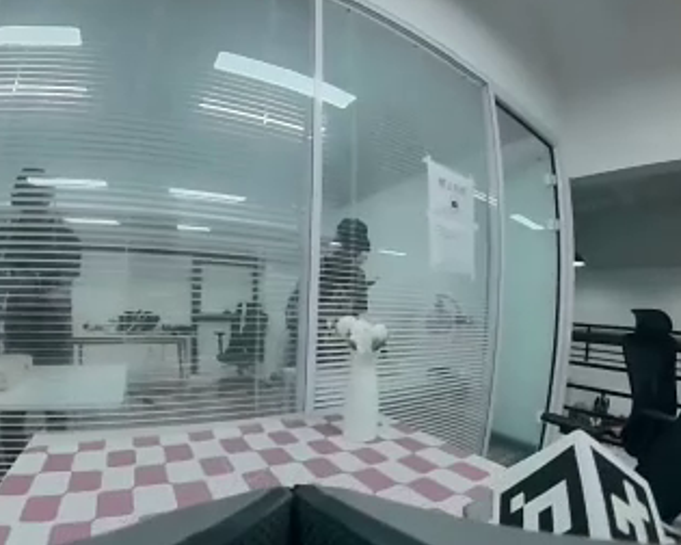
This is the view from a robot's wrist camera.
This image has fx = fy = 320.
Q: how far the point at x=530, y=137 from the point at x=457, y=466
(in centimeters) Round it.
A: It comes to 213 centimeters.
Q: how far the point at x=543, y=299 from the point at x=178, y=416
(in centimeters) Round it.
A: It comes to 212 centimeters.
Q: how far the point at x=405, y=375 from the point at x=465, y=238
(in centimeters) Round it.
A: It comes to 67 centimeters.
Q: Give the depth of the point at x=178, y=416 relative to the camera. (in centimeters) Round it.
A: About 77 centimeters from the camera.
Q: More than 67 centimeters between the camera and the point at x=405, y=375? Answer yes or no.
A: Yes.
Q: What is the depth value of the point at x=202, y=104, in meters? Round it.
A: The point at x=202, y=104 sits about 0.86 meters away.
